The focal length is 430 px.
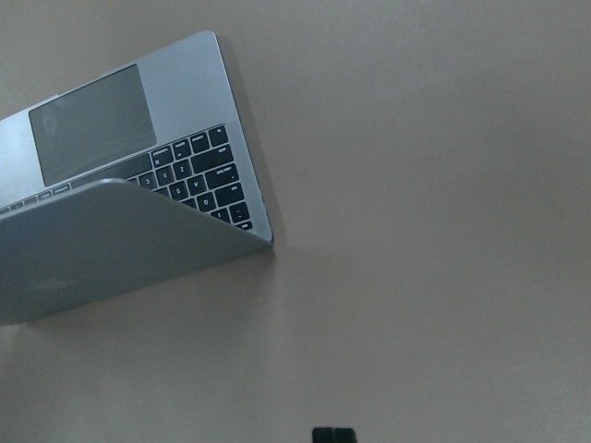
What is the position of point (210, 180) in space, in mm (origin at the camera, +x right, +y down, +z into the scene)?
(-80, -37, 396)

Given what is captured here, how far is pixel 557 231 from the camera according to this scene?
33.5 centimetres

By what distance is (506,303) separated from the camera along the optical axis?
1.124 ft

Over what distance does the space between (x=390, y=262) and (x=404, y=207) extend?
4.9cm

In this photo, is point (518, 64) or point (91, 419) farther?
point (91, 419)

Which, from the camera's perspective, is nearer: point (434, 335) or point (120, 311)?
point (434, 335)

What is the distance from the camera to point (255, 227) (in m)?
0.385

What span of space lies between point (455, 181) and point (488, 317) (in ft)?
0.372

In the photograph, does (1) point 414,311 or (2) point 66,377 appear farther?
(2) point 66,377

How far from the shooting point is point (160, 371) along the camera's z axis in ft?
1.362

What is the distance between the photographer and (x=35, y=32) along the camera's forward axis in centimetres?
46.1

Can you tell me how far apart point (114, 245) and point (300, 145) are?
18.6cm

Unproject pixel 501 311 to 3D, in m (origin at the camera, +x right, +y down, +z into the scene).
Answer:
(0.165, 0.074, 0.343)

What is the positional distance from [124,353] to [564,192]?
422 millimetres

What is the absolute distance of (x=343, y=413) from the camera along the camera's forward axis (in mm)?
371

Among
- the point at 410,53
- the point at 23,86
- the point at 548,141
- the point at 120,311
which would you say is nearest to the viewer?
the point at 548,141

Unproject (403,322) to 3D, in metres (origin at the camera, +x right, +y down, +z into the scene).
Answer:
(0.090, 0.087, 0.361)

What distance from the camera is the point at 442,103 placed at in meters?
0.358

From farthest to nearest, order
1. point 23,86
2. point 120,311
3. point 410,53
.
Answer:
point 23,86 → point 120,311 → point 410,53

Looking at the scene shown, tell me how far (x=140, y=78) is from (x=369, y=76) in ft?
0.724

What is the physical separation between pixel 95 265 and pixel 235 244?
0.101 meters

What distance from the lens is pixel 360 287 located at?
0.370 metres

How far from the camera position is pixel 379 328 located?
366mm
